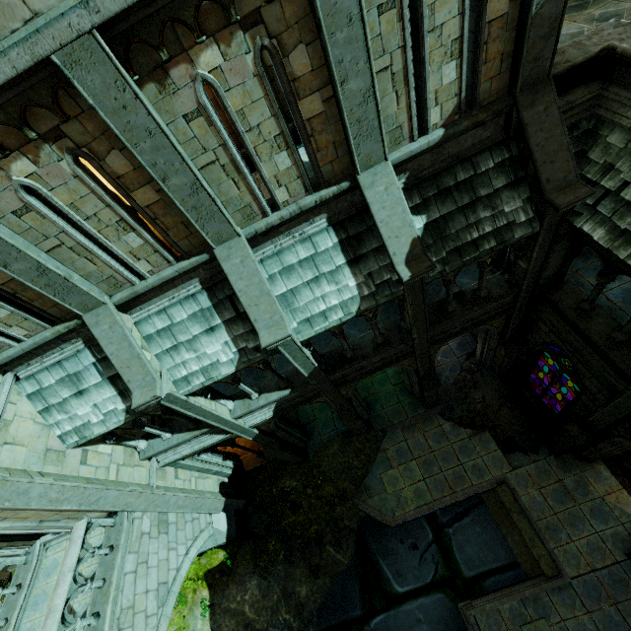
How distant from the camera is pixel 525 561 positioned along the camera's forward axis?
10.7 meters

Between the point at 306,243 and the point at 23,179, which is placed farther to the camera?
the point at 306,243

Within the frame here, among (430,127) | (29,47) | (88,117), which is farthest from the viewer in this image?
(430,127)

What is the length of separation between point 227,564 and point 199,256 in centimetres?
1316

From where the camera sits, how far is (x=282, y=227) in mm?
6742

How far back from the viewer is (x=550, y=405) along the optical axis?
12109 millimetres

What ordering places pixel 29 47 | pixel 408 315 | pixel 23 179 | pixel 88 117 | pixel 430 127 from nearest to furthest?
1. pixel 29 47
2. pixel 88 117
3. pixel 23 179
4. pixel 430 127
5. pixel 408 315

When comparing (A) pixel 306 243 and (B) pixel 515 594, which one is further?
(B) pixel 515 594

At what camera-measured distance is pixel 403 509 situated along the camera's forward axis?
487 inches

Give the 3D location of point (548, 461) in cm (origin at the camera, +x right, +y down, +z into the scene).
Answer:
(863, 542, 1168)

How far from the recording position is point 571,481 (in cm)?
1118

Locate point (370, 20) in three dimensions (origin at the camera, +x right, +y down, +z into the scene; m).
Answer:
(0.79, -4.27, 4.56)

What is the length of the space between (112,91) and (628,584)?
17.3 metres

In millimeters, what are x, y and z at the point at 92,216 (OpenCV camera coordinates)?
(-3882, -1722, 5484)

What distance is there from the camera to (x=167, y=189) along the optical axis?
5266mm

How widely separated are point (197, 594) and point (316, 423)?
26.8 ft

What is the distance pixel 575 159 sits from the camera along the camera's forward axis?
6.64 meters

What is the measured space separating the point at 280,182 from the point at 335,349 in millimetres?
5312

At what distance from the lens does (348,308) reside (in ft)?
24.1

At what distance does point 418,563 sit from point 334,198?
13.1 m

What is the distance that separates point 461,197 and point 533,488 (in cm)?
1104

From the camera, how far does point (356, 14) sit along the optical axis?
4.27 meters

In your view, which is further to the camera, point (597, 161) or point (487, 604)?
point (487, 604)
